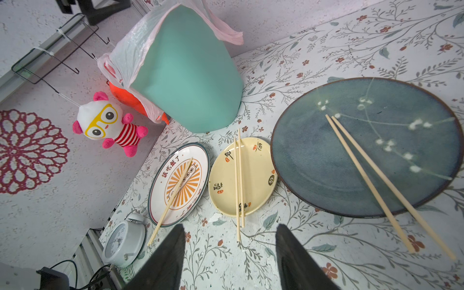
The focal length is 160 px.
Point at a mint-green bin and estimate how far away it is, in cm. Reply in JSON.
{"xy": [189, 80], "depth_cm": 32.3}
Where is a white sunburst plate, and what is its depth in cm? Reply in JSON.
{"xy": [173, 167], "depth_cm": 46.4}
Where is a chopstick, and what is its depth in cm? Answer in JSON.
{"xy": [406, 242], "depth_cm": 15.3}
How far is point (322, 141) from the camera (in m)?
0.27
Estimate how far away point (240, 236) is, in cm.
27.2
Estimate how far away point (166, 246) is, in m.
0.08
